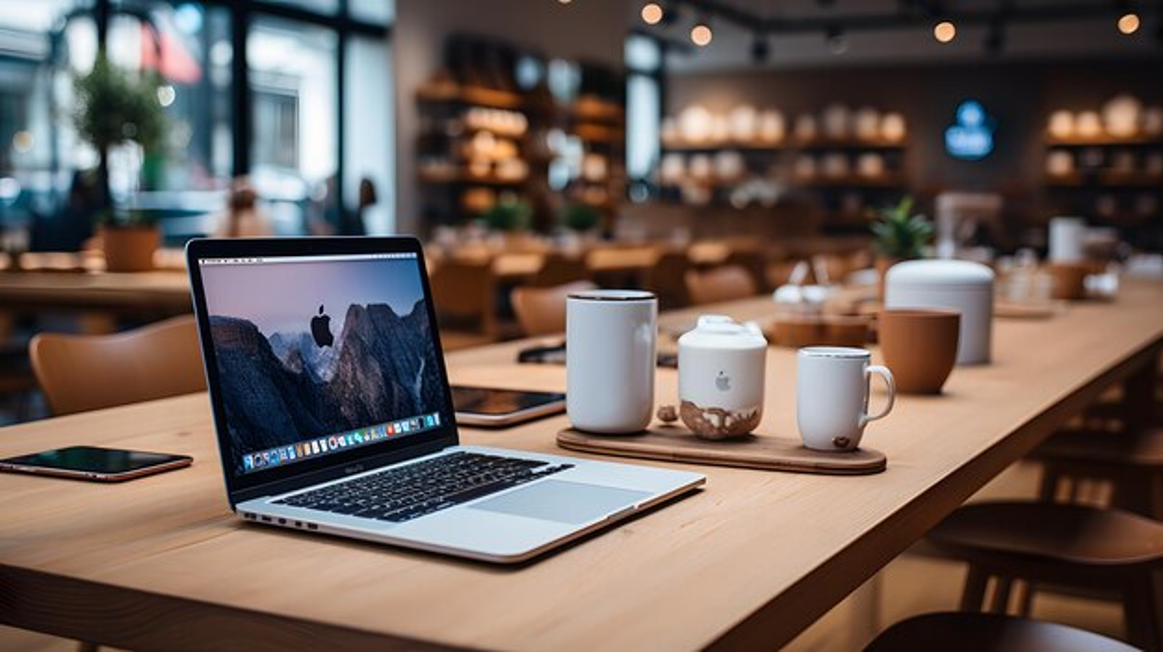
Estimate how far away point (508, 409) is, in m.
1.695
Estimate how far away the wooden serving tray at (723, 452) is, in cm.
140.5
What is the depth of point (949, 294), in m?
2.279
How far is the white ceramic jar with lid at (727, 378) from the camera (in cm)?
144.6
